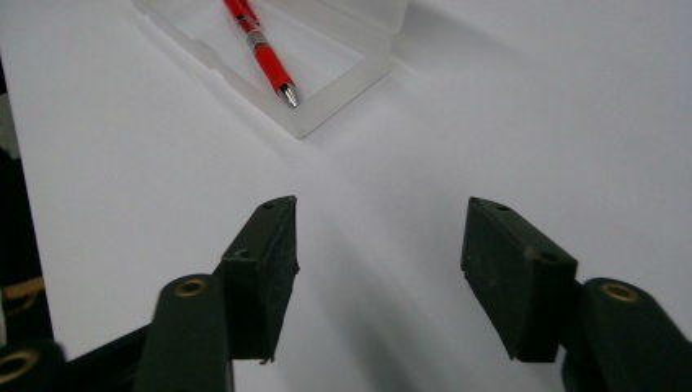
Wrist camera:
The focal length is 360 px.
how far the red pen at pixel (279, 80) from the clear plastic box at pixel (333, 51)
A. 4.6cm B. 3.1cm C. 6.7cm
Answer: A
